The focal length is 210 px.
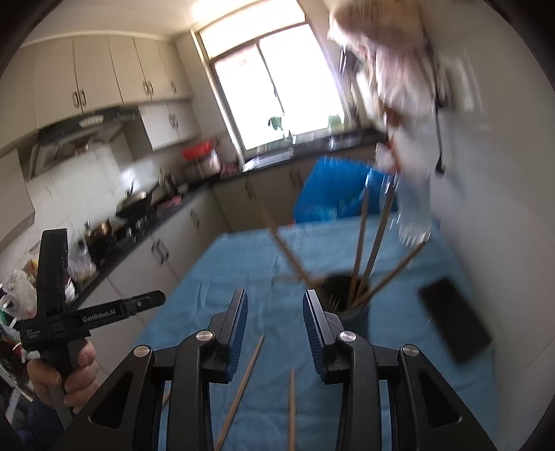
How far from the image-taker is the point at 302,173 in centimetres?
147.0

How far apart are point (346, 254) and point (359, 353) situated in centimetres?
42.5

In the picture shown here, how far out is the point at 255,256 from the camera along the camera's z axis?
0.588 meters

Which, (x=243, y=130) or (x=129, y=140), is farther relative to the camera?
(x=243, y=130)

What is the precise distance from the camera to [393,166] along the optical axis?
3.371 feet

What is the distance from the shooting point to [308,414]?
207mm

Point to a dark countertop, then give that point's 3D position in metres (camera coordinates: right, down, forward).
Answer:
(195, 190), at (-0.632, -0.398, 1.619)

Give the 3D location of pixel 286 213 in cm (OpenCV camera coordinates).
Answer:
(10.0, -21.1, 168.5)

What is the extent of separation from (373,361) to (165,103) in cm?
223.3

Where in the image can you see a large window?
(278, 87)

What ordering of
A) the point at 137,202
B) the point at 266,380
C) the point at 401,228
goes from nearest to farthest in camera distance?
the point at 266,380, the point at 401,228, the point at 137,202

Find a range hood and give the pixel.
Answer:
(83, 132)

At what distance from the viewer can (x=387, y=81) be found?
0.434 m

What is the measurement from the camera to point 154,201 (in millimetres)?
1737

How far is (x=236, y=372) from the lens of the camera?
0.296 m

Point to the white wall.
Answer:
[503, 194]

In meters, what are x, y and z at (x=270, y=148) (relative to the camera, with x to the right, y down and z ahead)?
(-0.033, -0.918, 2.006)

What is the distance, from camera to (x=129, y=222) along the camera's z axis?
124.9 centimetres

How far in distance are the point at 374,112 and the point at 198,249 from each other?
1.647 m

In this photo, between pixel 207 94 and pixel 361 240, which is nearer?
pixel 361 240

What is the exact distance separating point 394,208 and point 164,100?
6.611 feet
